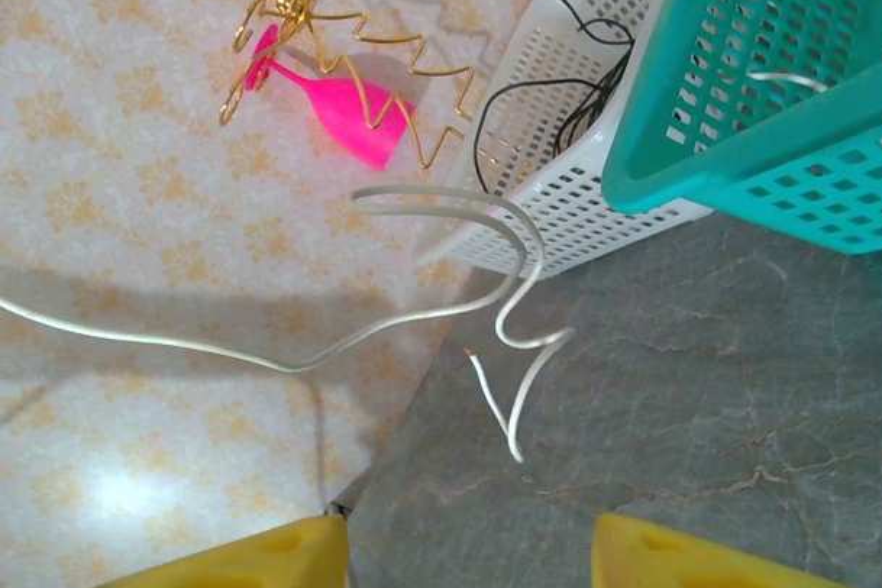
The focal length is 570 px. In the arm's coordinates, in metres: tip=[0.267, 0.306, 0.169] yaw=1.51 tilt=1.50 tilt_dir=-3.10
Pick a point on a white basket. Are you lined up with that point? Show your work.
White basket: pixel (558, 203)
Going straight down, the gripper lands: below the picture
Gap right in the picture ≈ -0.002 m
Gap up in the picture ≈ 0.251 m
Picture right, in the arm's axes = (cos(yaw), sin(yaw)) = (cos(1.51), sin(1.51)) = (0.061, 0.998)
Picture up, in the arm's axes = (-sin(yaw), cos(yaw)) = (-0.998, 0.061)
Move = gap right × picture right + gap up × picture up = -0.002 × (0.061, 0.998) + 0.251 × (-0.998, 0.061) = (-0.251, 0.013) m
Target = tip + move = (0.267, 0.306) + (-0.251, 0.013) = (0.016, 0.319) m
Length of the move = √((-0.251)² + 0.013²) = 0.251 m
Lined up (within 0.02 m)? 0.251 ≥ 0.02, so no
